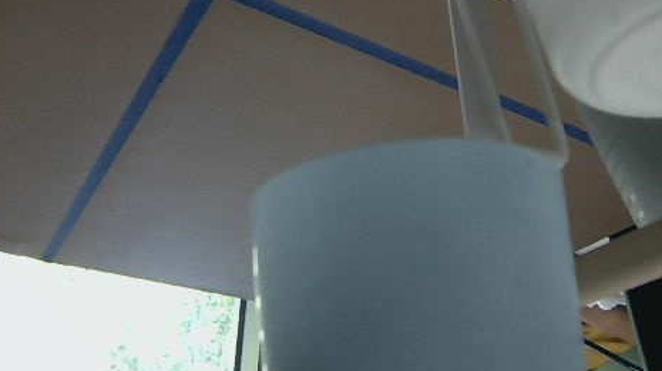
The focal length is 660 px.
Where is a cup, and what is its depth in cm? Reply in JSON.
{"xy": [419, 304], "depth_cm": 9.6}
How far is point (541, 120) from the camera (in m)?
0.423
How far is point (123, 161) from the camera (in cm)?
45.5
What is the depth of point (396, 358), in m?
0.096
